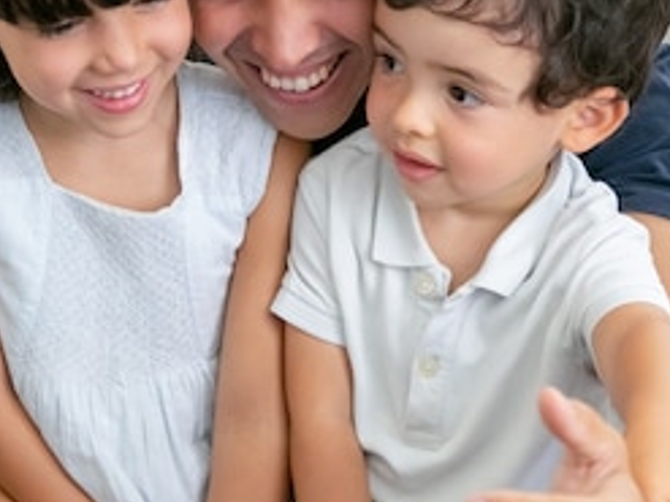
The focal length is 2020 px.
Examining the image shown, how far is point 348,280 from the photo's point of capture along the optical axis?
1.37m

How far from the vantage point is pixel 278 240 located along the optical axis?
55.6 inches

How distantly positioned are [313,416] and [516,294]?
162 mm

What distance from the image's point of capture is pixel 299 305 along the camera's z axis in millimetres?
1377

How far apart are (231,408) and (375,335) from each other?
0.11m

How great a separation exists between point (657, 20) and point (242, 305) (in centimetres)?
34

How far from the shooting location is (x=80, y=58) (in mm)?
1275

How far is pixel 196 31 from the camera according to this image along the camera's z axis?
4.43 feet

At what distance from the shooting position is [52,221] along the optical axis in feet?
4.58

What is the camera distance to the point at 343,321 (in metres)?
1.38

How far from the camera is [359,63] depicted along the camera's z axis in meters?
1.38

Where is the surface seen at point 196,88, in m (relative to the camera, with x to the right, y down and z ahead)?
(-0.10, -0.11, 1.42)

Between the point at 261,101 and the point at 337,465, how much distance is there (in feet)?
0.84

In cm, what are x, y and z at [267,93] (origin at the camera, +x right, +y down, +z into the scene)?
(-5, -11, 138)

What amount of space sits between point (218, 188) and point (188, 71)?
93mm

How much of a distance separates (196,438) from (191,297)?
10 centimetres

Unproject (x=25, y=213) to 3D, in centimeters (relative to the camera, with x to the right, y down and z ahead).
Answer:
(-21, -3, 139)

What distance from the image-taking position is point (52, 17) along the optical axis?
1249 mm
